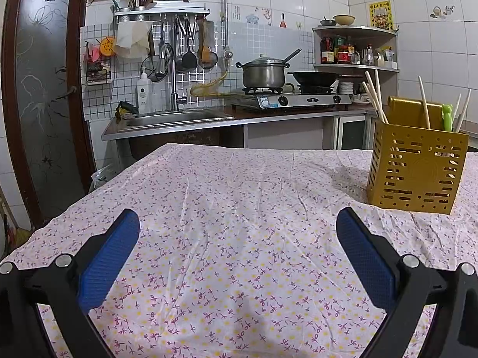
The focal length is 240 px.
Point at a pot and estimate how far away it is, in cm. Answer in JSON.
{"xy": [265, 71], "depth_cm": 125.7}
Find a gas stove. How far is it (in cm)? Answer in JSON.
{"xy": [256, 101], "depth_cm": 116.5}
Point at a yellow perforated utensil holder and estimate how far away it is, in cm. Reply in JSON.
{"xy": [415, 167], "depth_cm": 27.1}
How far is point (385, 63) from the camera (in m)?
1.598
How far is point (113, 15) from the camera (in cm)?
116.5
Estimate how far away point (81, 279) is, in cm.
5.7
